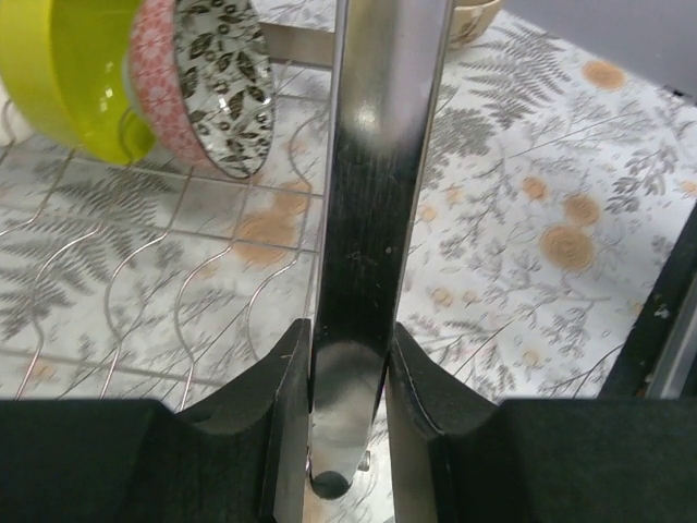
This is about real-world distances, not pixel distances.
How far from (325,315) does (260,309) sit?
192 millimetres

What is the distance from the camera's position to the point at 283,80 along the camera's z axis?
1.341 ft

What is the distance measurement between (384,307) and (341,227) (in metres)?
0.024

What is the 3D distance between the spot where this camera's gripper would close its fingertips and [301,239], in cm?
18.5

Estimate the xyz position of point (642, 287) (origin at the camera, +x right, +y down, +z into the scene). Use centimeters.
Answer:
(20.8, 1.8, 32.5)

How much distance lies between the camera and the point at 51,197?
332 mm

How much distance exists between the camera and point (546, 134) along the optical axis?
39.6 centimetres

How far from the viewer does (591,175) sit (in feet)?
1.230

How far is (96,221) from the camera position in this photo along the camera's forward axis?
325 mm

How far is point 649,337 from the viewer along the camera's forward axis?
31.2 cm

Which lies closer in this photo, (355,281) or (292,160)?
(355,281)

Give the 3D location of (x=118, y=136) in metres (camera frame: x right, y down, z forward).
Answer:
(-0.139, -0.075, 0.285)

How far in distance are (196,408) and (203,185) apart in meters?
0.290

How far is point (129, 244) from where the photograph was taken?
31.7cm

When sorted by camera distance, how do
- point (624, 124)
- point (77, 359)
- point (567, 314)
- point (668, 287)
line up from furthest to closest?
point (624, 124), point (668, 287), point (567, 314), point (77, 359)

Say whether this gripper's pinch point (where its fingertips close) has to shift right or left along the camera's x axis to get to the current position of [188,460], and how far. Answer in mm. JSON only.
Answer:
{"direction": "left", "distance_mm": 16}

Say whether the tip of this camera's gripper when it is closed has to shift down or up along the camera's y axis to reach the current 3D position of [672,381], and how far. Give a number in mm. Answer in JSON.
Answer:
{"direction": "down", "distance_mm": 56}

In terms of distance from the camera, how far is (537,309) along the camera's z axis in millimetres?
311

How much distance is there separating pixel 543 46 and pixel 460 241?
26.1 cm

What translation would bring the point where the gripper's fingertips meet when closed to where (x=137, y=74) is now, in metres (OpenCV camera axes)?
(-0.111, -0.118, 0.097)

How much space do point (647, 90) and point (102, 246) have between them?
0.488 meters

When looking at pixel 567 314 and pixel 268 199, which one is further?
pixel 268 199

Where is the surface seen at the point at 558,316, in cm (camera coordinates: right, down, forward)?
(14.0, 3.7, 30.9)

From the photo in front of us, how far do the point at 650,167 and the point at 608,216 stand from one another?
75mm

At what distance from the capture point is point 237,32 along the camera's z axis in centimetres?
30.8

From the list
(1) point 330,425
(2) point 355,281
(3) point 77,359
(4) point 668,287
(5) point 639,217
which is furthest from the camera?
(5) point 639,217

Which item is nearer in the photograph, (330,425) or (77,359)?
(330,425)
